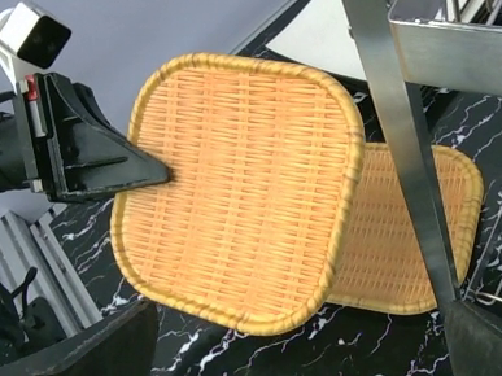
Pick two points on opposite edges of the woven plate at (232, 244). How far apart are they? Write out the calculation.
Physical size ≈ 19.7 cm
Opposite edges: (202, 317), (266, 62)
Size in pixels = √((266 − 202)² + (317 − 62)²) = 263 px
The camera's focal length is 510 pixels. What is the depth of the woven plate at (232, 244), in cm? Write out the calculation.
Distance = focal length × physical size / size in pixels = 510 × 19.7 / 263 = 38.2 cm
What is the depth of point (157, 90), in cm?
40.7
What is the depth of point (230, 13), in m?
0.854
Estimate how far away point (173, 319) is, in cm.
60.7
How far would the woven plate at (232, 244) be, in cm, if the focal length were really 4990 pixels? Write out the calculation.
Distance = focal length × physical size / size in pixels = 4990 × 19.7 / 263 = 373.8 cm
